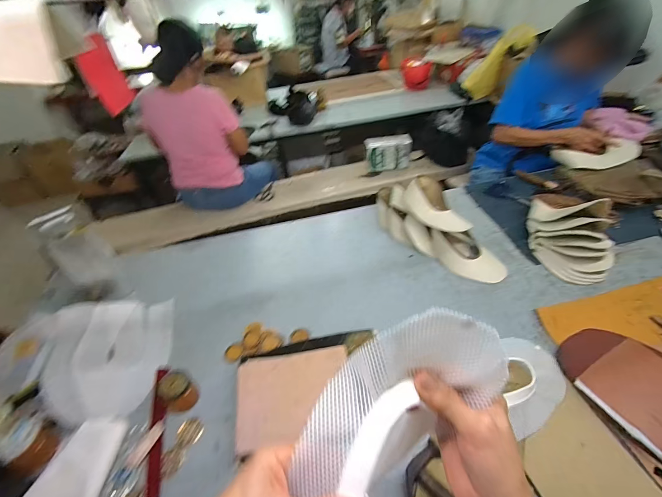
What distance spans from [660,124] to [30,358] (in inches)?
89.81

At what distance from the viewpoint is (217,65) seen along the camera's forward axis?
1.867 m

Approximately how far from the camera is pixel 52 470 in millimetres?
557

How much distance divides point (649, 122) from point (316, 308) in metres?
1.686

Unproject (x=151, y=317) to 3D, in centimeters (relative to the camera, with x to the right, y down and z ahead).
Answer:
(-44.2, 17.1, 79.6)

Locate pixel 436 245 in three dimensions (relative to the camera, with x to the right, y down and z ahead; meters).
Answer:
(0.303, -0.009, 0.897)

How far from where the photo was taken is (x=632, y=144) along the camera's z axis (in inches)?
43.17

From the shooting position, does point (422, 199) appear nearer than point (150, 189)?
Yes

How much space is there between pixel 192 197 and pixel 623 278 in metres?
1.615

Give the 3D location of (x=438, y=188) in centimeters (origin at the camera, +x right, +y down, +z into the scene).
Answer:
(32.7, -18.2, 95.1)

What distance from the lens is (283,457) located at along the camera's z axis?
0.263 metres

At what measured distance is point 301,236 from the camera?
3.537ft

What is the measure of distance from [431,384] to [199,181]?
4.779 feet

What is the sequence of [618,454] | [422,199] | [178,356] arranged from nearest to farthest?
[618,454] < [178,356] < [422,199]

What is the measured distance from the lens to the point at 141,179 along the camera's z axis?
1.772 meters

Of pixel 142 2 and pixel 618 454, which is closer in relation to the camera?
pixel 618 454

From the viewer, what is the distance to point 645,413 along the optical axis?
1.762ft

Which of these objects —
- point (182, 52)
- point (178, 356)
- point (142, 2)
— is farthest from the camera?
point (142, 2)

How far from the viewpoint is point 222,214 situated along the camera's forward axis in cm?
159.8

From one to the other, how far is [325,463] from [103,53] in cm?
202.2

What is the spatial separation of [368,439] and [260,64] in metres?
2.166

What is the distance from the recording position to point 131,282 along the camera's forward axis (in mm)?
908

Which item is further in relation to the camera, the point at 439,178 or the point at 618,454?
the point at 439,178
